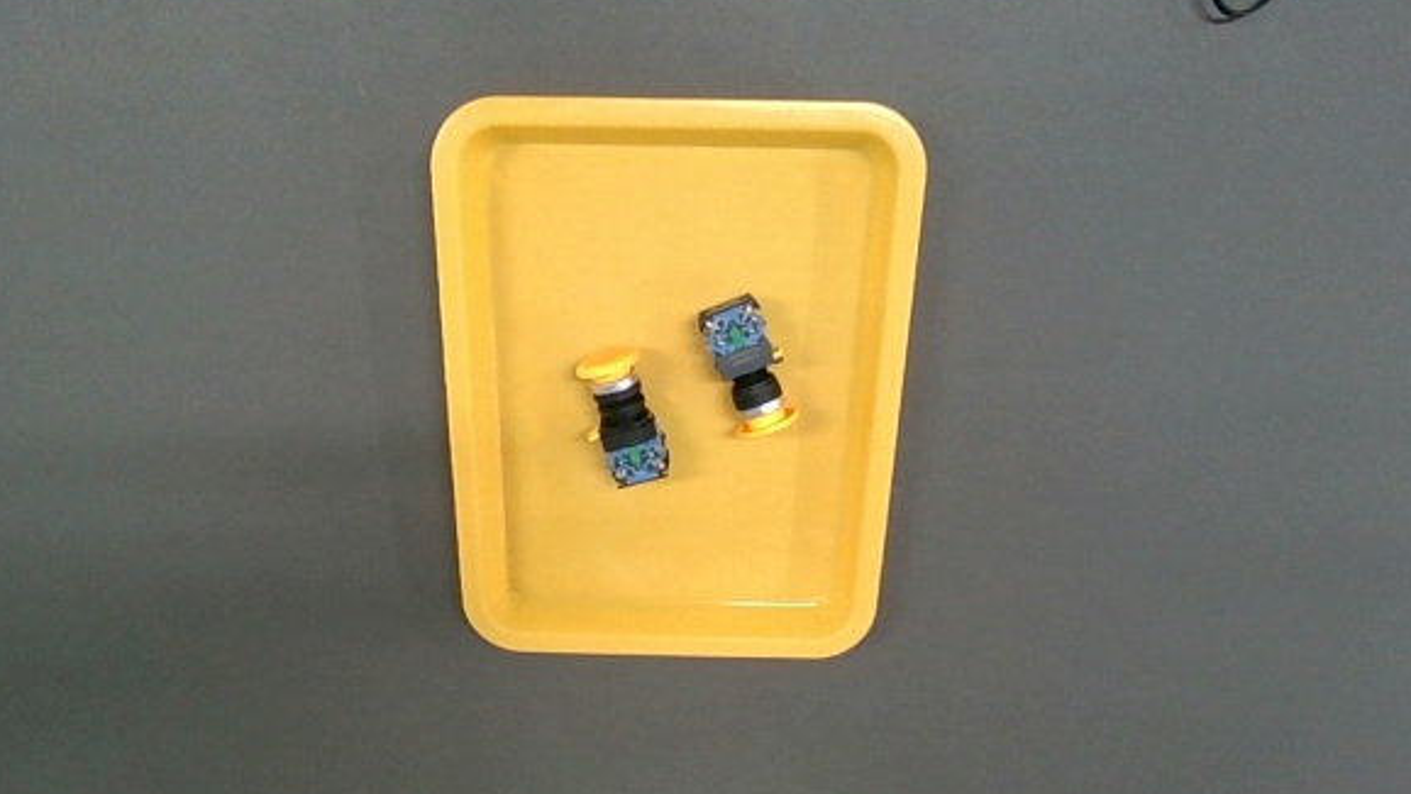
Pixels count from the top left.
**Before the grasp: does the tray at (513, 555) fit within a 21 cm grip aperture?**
no

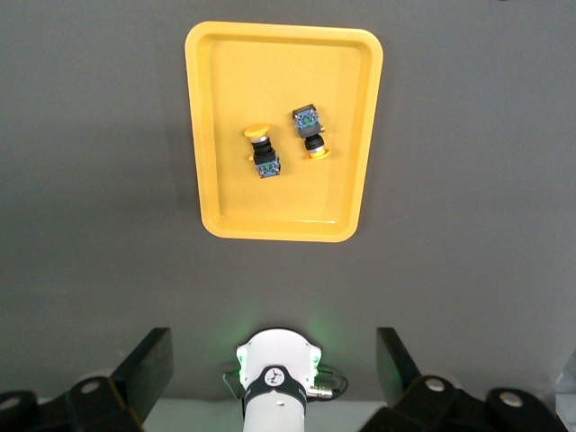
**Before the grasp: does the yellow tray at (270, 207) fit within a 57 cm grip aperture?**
yes

